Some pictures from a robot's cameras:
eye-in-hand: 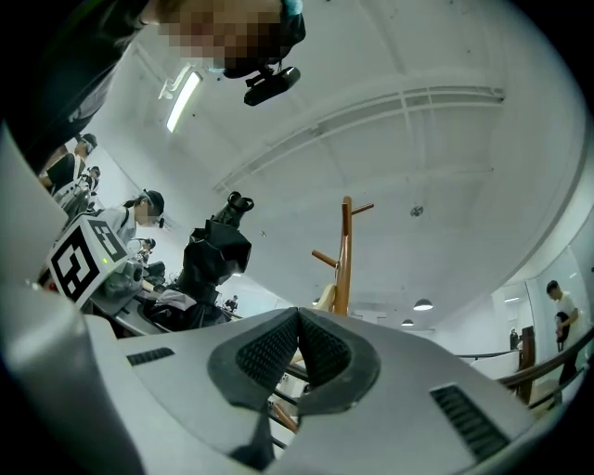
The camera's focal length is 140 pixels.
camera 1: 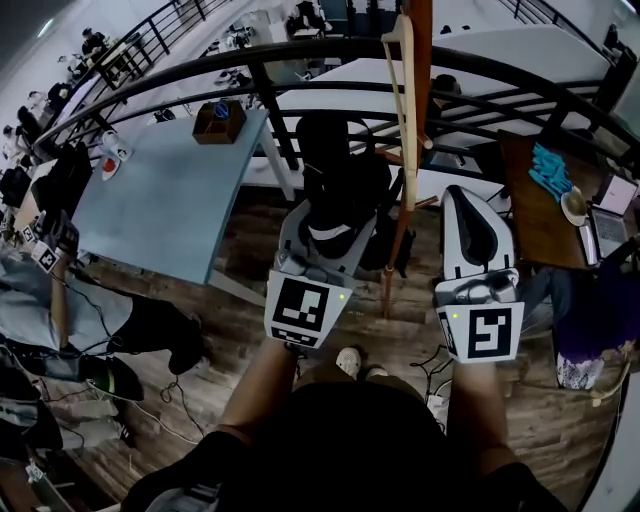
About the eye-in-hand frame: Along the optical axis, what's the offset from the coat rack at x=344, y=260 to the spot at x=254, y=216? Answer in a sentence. That's about 3.56 m.
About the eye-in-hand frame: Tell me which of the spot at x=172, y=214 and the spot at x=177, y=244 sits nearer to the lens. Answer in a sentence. The nearer one is the spot at x=172, y=214.
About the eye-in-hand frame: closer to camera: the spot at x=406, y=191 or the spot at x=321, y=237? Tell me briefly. The spot at x=406, y=191, it seems.
